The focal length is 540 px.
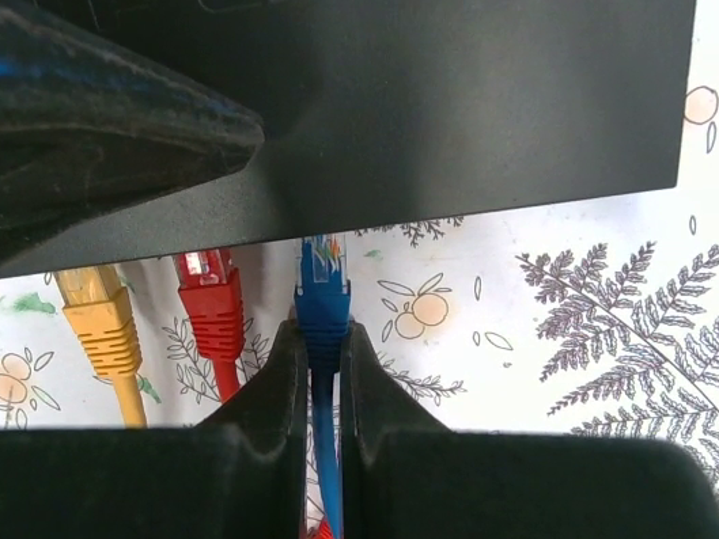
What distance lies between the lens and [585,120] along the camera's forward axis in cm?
10.1

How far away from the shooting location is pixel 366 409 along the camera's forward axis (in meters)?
0.09

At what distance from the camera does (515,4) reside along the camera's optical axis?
0.09 meters

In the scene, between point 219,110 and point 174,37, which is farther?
point 174,37

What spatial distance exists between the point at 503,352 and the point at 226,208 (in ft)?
0.29

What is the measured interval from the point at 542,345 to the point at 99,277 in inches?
4.64

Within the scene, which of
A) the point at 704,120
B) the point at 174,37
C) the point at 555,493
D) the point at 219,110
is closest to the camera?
the point at 555,493

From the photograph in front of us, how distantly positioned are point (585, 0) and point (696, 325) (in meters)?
0.10

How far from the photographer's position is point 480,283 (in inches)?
5.69

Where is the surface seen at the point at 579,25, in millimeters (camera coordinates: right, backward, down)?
(38, -94, -43)

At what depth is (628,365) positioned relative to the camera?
0.505 feet

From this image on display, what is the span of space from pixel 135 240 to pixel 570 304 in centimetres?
11.1

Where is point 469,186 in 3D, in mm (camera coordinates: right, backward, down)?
(22, -106, -16)

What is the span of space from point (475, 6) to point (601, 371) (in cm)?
10.9

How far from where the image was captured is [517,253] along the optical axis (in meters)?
0.14

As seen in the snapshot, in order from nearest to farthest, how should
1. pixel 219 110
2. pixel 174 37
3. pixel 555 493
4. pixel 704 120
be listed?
pixel 555 493 < pixel 219 110 < pixel 174 37 < pixel 704 120

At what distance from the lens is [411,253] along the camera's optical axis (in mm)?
141

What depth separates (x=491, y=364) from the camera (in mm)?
155

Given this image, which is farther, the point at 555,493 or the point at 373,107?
the point at 373,107

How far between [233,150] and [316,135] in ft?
0.10

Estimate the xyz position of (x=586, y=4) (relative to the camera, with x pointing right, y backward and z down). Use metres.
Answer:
(0.039, -0.093, -0.046)

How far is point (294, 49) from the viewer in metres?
0.10

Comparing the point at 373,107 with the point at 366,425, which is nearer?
the point at 366,425
